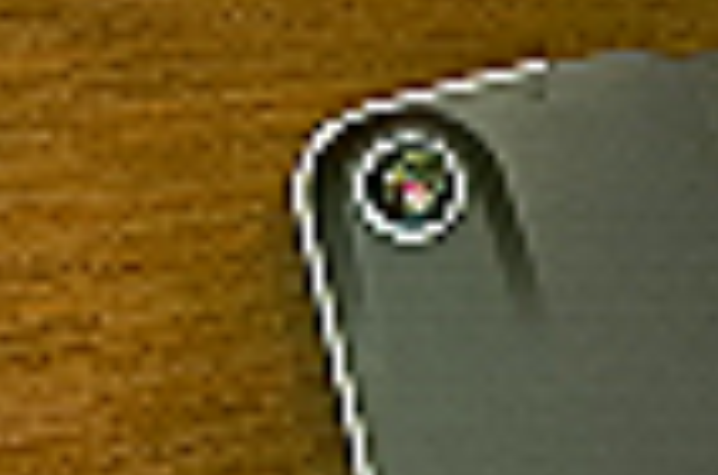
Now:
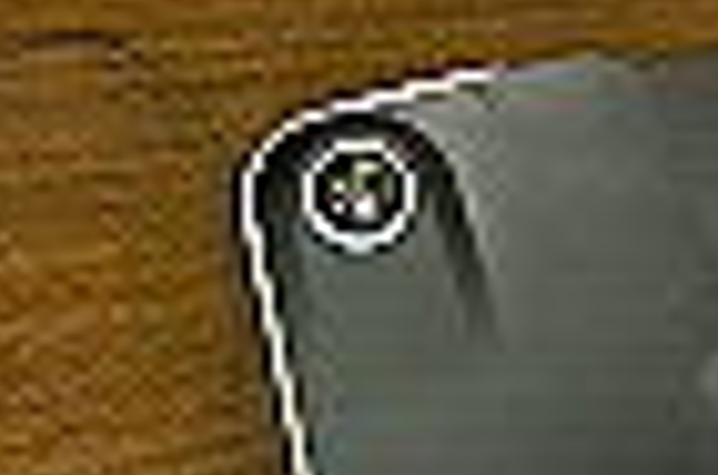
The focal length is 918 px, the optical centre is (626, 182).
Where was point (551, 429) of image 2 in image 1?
[599, 419]
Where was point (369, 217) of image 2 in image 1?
[418, 207]
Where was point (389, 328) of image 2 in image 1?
[440, 320]
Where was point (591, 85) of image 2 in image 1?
[632, 78]
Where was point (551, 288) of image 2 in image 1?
[597, 280]
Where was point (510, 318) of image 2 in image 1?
[558, 310]
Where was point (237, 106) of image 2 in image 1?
[274, 101]
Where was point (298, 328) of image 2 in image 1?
[351, 320]
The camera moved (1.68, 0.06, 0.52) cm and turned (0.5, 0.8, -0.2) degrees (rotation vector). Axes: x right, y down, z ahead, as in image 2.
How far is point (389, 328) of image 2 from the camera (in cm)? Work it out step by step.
Match in image 1: (440, 320)
Lens distortion: small
Without the rotation = (440, 320) rotated by (-0.5, -0.8, 0.2) degrees = (426, 328)
Parallax in x = 426 − 389 = 37 px
Pixels from centre = 426 − 626 = -200 px
Depth = (focal length × move right − pixels from centre × move ahead) ÷ parallax = (918 × 1.68 − (-200) × 0.52) ÷ 37 = (1542.24 − (-104)) ÷ 37 = 1646.24 ÷ 37 = 44.5 cm
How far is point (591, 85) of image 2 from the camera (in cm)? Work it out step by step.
Match in image 1: (632, 78)
Lens distortion: small
Without the rotation = (632, 78) rotated by (-0.5, -0.8, 0.2) degrees = (620, 86)
Parallax in x = 620 − 591 = 29 px
Pixels from centre = 620 − 626 = -6 px
Depth = (focal length × move right − pixels from centre × move ahead) ÷ parallax = (918 × 1.68 − (-6) × 0.52) ÷ 29 = (1542.24 − (-3.12)) ÷ 29 = 1545.36 ÷ 29 = 53.3 cm
